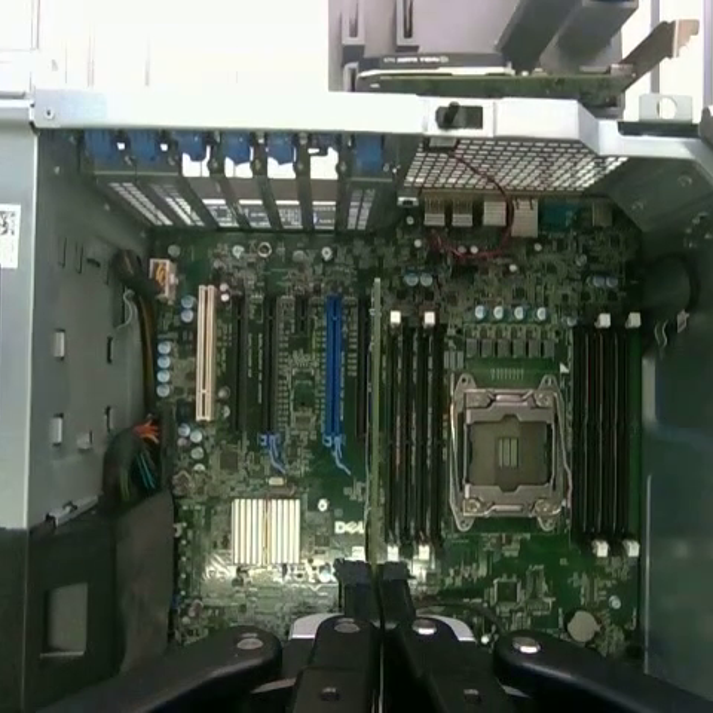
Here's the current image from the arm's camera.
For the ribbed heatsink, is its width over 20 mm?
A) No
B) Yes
B) Yes
